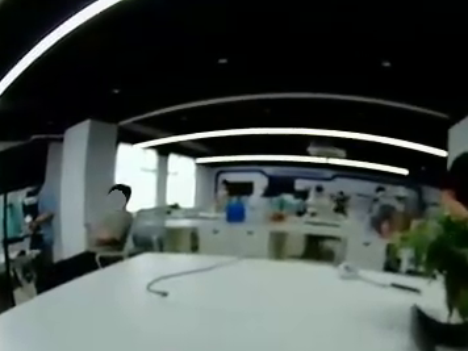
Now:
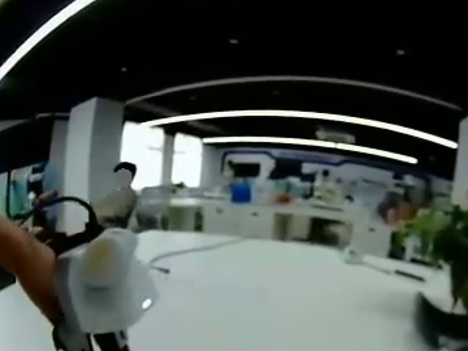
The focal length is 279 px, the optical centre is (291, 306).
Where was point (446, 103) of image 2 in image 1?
[434, 112]
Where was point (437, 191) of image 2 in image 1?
[429, 201]
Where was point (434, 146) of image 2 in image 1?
[425, 156]
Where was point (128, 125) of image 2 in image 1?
[121, 146]
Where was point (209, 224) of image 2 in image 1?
[205, 244]
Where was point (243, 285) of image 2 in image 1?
[241, 306]
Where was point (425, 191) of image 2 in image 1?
[418, 201]
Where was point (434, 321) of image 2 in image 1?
[430, 332]
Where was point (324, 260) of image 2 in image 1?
[319, 277]
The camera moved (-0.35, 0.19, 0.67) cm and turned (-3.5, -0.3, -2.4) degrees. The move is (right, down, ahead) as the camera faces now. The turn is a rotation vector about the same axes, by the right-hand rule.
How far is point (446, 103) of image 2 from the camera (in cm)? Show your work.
Match in image 1: (434, 112)
Lens distortion: too large to triangulate
Depth ≈ 239.4 cm
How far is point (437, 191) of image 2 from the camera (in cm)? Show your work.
Match in image 1: (429, 201)
Lens distortion: too large to triangulate
Depth ≈ 375.7 cm
